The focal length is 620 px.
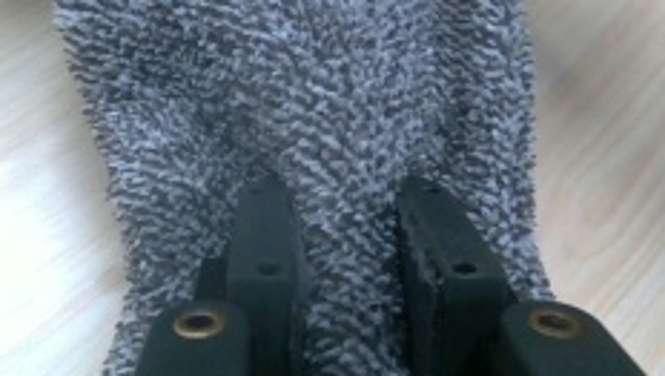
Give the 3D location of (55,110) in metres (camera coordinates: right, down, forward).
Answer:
(-0.070, -0.020, 0.151)

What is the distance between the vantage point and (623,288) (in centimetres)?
19.2

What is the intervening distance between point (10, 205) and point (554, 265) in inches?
5.84

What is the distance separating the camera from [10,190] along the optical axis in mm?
140

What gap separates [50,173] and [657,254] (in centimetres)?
18.0

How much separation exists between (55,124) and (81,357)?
0.188ft

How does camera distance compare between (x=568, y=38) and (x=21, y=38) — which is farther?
(x=568, y=38)

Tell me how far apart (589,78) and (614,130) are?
2.0 cm

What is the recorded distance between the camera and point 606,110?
21.7cm

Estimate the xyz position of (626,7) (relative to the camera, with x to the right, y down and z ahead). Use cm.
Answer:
(10.9, -6.7, 24.1)

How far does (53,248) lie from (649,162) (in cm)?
18.7

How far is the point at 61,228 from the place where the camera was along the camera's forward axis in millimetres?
141

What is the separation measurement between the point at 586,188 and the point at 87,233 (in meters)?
0.149

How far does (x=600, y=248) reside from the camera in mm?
195

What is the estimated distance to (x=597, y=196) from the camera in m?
0.202

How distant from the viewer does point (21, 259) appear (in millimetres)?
136

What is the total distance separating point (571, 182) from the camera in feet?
0.658

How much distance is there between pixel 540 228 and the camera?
7.48 inches

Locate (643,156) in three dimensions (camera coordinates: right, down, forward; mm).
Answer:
(103, -10, 215)
